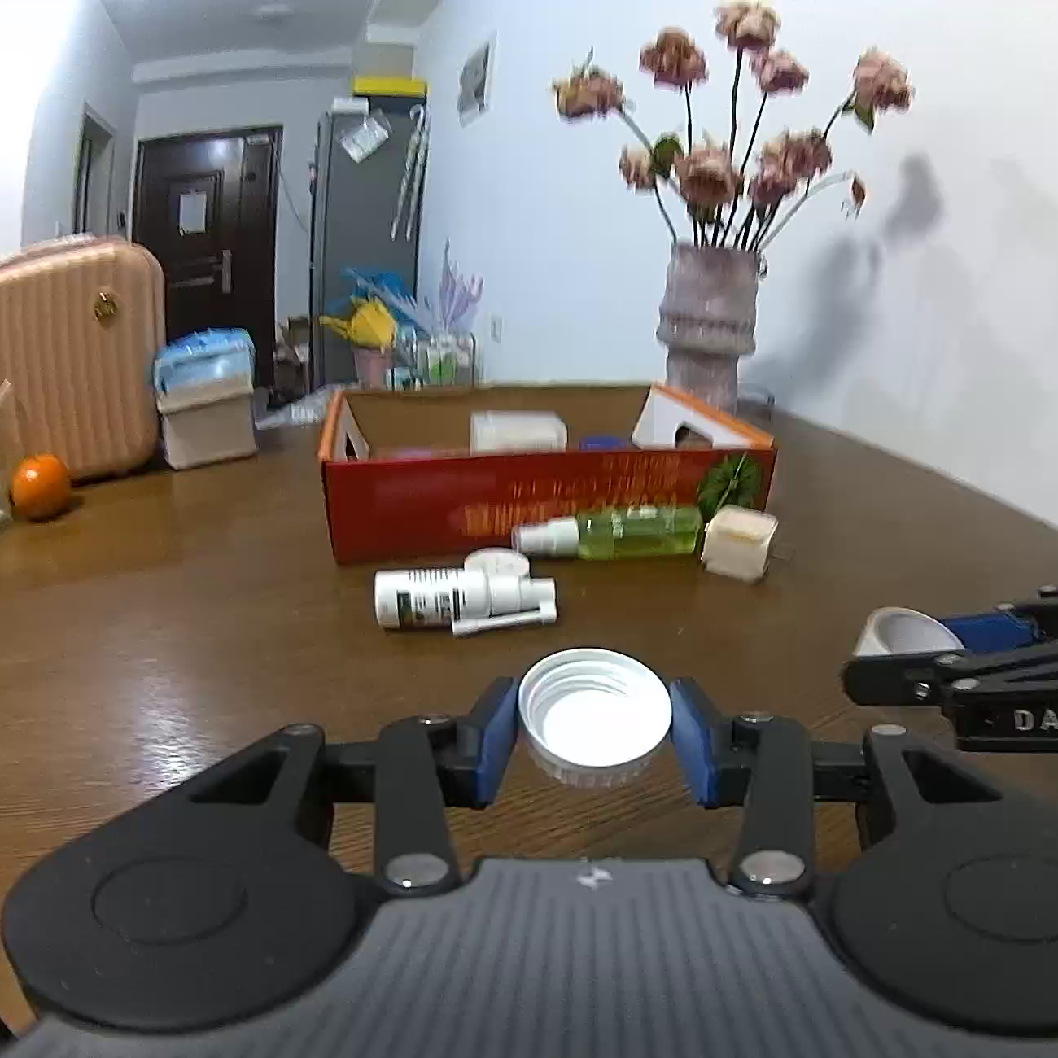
Would the lens need a shorter focus distance for the green spray bottle at (613, 531) than for the white screw cap at (594, 717)?
Answer:
no
Sweeping the green spray bottle at (613, 531) closer to the white spray bottle at (454, 599): fingers go on which side of the green spray bottle at (613, 531), left or right, in the camera view?
Answer:
right
In which direction, leftward or rightward from the camera, would a sideways sweep of the white spray bottle at (454, 599) bring it into contact with the cream plug adapter at (739, 534)?
Answer:
rightward
Would the green spray bottle at (613, 531) need a longer hook than the white screw cap at (594, 717) to pull it in to the camera?
Answer:
yes
Does the left side of the frame lie nearer to the cream plug adapter at (739, 534) than the right side does?
Answer:
no
